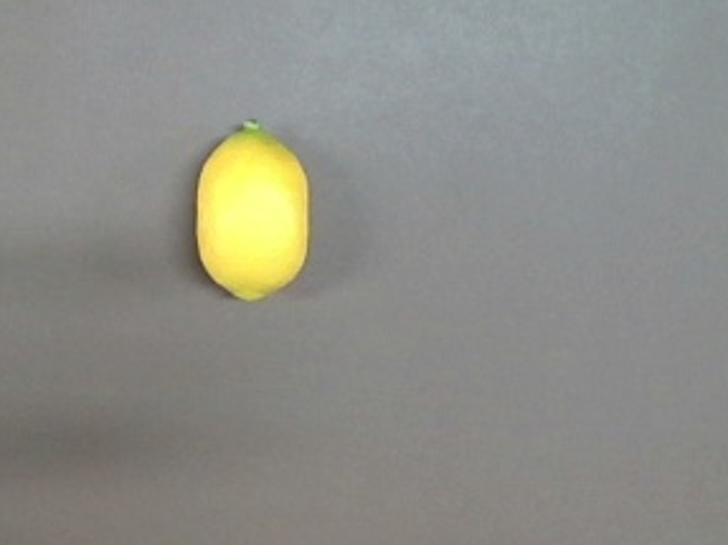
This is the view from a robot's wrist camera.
The maximum extent of the lemon is roughly 9.2 centimetres.
Width-wise, the lemon comes in at 5.6 centimetres.
